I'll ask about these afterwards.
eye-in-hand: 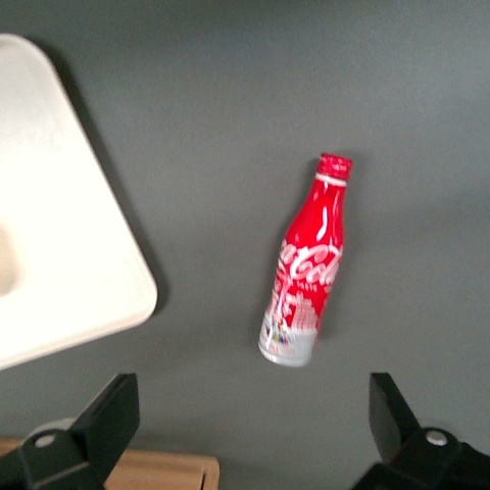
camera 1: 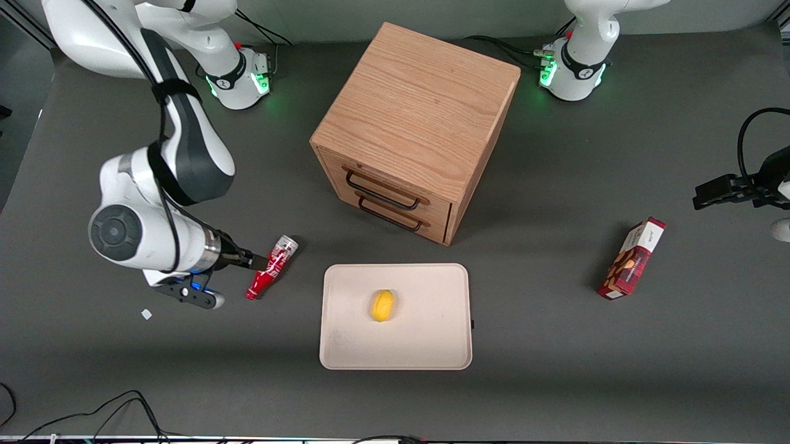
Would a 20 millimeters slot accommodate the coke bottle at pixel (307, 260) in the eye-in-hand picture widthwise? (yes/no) No.
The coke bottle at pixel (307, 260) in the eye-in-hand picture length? Approx. 187 millimeters.
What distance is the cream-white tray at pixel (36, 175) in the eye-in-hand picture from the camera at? Approx. 347 millimeters.
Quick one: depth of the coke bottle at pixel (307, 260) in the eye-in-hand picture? Approx. 318 millimeters.
